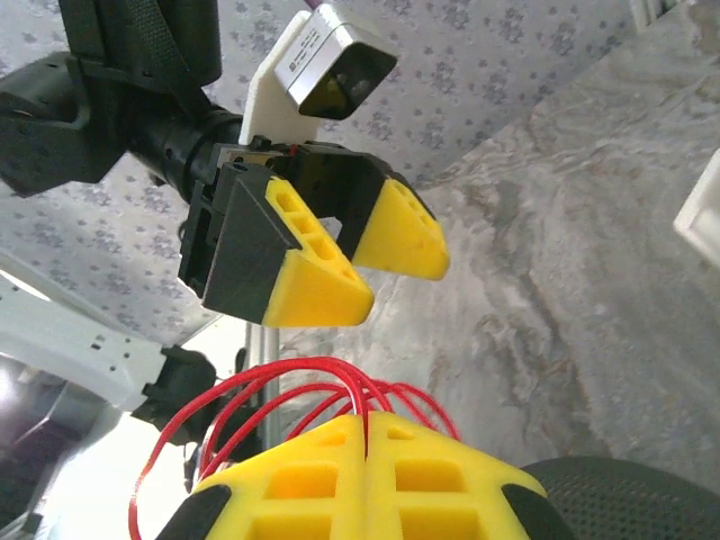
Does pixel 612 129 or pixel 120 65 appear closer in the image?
pixel 120 65

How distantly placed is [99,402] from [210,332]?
0.985 ft

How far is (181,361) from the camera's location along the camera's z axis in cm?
48.1

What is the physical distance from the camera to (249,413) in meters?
0.541

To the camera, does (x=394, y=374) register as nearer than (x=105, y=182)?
Yes

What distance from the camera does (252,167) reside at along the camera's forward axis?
176 millimetres

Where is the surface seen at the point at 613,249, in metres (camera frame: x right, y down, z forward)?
(0.234, -0.020, 0.405)

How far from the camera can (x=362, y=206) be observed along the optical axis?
0.860ft

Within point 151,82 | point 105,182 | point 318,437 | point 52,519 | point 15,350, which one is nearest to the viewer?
point 318,437

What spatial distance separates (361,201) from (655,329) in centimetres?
25.5

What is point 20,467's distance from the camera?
0.828 metres

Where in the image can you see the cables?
(295, 388)

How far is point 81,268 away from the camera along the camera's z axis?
737 mm

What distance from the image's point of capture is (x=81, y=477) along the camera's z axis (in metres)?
0.749

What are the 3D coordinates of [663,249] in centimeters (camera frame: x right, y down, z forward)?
(26.0, -1.8, 37.5)

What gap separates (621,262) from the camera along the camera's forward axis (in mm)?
391

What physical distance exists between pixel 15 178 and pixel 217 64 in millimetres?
137

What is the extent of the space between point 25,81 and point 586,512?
1.254 ft
